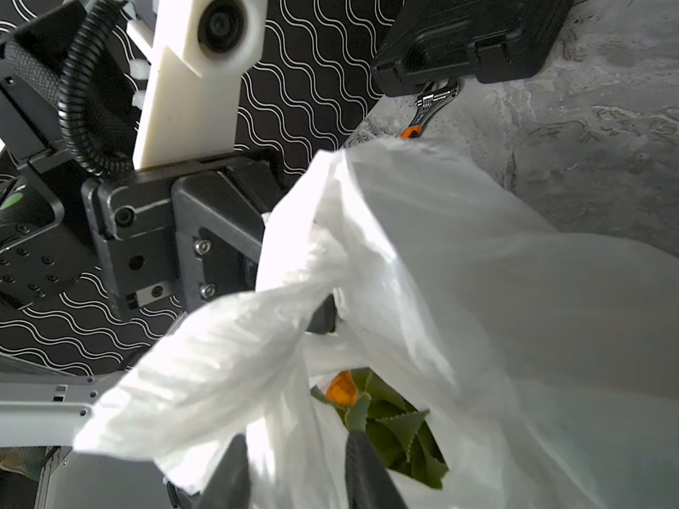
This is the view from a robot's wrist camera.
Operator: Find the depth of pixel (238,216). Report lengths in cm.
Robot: 13.4 cm
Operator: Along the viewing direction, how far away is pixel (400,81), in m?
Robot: 0.545 m
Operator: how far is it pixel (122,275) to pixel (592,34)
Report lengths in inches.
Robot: 20.4 in
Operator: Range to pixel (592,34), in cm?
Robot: 42.3 cm
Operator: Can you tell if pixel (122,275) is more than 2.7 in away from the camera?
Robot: yes
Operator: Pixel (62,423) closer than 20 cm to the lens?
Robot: no
